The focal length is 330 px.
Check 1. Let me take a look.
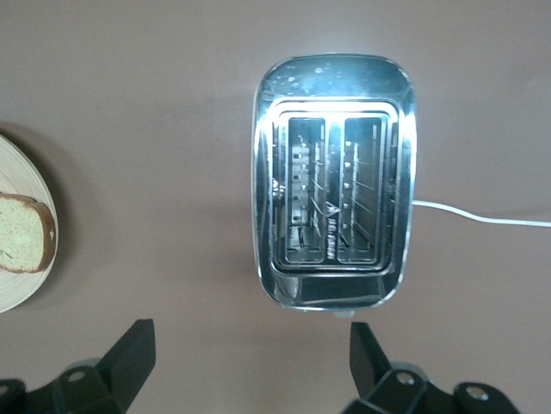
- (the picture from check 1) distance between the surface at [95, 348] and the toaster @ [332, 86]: 55.4 centimetres
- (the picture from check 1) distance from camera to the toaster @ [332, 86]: 30.2 centimetres
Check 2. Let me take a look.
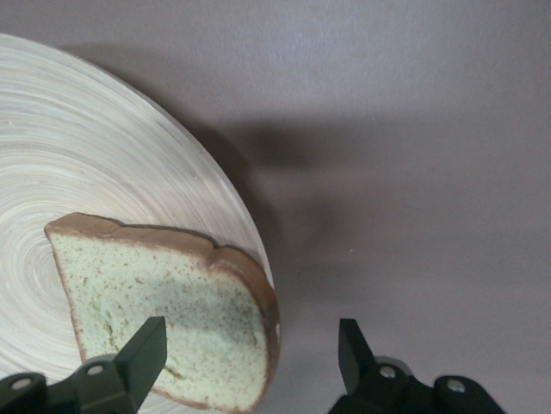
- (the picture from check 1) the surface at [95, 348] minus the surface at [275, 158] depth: 23.8 centimetres
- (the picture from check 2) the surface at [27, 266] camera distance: 22.7 centimetres
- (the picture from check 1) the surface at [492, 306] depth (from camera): 53.0 centimetres
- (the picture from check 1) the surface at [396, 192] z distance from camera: 32.1 centimetres
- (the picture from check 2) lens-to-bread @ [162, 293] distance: 18.5 centimetres
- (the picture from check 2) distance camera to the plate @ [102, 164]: 18.6 centimetres
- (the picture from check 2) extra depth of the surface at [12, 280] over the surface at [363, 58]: 5.4 centimetres
